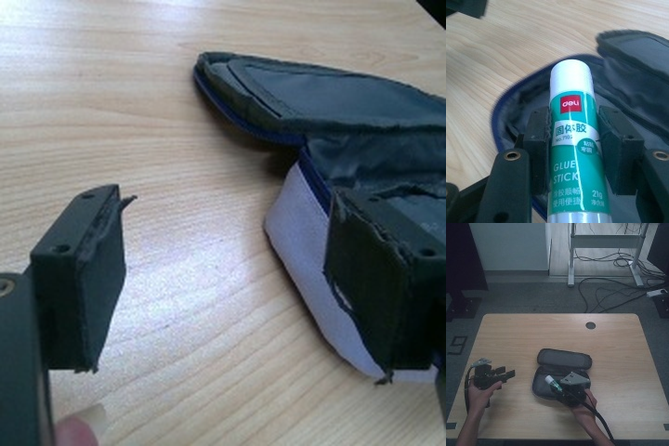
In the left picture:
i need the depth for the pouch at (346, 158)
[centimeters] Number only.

24.7

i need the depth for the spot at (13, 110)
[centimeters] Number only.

18.8

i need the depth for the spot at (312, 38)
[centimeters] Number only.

37.7

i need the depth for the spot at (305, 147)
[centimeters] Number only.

22.3

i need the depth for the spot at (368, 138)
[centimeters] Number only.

24.8

